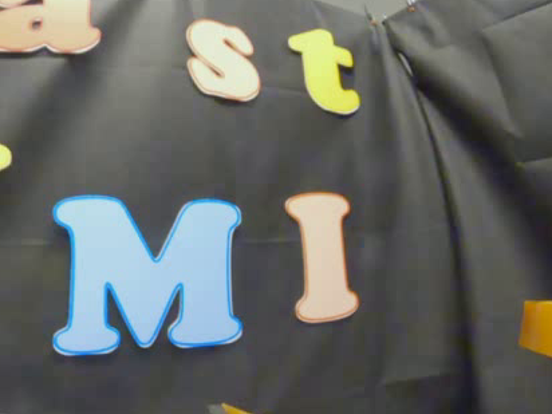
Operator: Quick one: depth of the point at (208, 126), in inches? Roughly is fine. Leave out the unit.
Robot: 35
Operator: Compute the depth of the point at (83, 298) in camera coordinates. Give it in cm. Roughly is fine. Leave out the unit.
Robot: 66
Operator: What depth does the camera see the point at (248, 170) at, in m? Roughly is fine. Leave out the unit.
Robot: 0.90
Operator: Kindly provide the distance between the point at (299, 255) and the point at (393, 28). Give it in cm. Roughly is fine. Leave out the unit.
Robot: 97
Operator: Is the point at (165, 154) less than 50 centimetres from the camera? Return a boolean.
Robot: false
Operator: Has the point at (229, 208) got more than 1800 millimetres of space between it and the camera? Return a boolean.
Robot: false
